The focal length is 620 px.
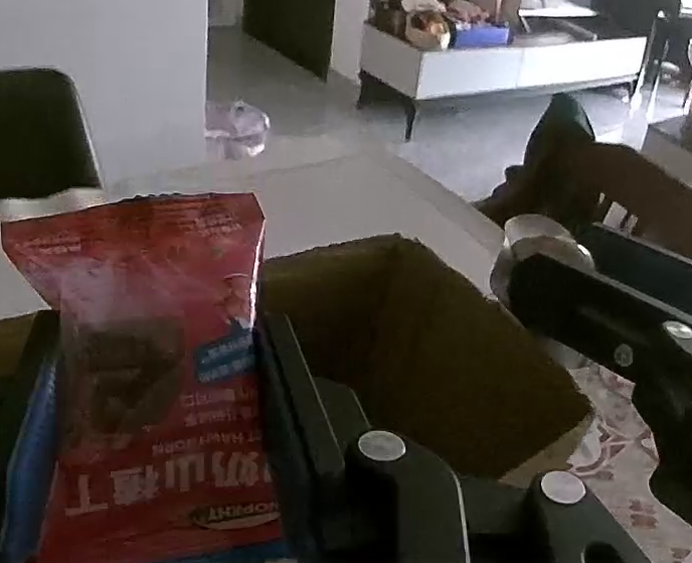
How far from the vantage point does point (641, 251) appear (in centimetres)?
16.6

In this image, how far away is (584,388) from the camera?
0.476 meters

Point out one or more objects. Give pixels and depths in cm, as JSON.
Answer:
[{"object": "red snack packet", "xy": [154, 396], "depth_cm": 10.5}, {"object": "cardboard box", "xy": [461, 376], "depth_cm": 31.6}]

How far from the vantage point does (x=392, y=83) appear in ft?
8.058

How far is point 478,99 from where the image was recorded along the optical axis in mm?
2615

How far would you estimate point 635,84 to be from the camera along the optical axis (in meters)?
3.483

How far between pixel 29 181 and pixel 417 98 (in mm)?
2013

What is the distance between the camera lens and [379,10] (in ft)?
8.057

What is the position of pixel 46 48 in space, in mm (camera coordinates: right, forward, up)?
(-629, 1142, 495)

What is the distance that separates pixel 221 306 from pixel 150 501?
39 millimetres

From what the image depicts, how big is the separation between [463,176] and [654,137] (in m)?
0.748

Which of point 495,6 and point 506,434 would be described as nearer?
point 506,434

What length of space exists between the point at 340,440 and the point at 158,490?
37mm

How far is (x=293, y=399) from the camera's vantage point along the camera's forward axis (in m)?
0.096

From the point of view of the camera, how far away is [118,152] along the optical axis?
1.405m

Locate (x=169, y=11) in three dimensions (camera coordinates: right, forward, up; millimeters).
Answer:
(-384, 1267, 612)

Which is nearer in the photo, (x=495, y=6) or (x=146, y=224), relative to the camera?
(x=146, y=224)

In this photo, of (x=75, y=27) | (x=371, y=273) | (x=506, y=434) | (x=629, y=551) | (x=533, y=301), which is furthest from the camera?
(x=75, y=27)
